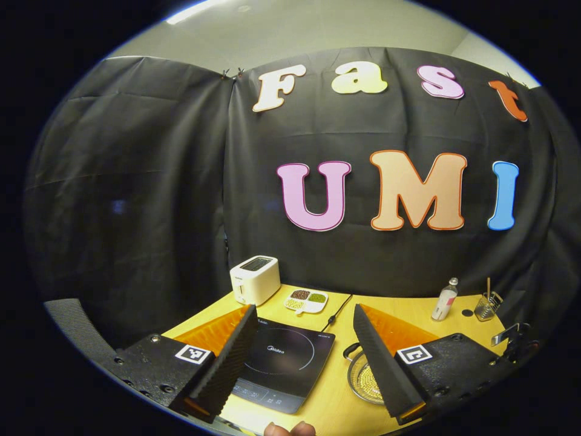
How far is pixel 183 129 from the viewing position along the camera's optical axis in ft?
2.26

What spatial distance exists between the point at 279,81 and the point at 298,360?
1178mm

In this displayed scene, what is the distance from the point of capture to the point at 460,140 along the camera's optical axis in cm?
41.5

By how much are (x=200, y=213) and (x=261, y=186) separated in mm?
312

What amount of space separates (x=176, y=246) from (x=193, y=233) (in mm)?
111

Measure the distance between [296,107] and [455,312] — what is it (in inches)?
44.02

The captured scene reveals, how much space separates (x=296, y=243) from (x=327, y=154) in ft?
1.40

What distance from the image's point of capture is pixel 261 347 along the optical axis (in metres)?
0.40

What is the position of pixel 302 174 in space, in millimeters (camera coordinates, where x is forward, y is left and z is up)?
(728, -46, 190)

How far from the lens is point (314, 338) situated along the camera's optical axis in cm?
42.7

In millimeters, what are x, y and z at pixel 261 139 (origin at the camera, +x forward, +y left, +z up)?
(804, 138, 401)

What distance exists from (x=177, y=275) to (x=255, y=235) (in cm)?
42.7

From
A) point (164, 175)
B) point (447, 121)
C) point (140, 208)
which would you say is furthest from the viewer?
point (164, 175)

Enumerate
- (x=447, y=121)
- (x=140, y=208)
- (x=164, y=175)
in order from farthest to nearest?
(x=164, y=175), (x=140, y=208), (x=447, y=121)

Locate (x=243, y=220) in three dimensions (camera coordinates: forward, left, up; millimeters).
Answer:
(905, 224, -14)

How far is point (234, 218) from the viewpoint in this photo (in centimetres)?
89.9

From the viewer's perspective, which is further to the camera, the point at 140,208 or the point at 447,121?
the point at 140,208

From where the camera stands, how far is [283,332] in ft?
1.50

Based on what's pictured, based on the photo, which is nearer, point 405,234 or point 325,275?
point 405,234

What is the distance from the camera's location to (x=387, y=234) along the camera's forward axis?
0.61 meters

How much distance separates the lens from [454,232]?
488 mm

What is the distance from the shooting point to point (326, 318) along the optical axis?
571 millimetres
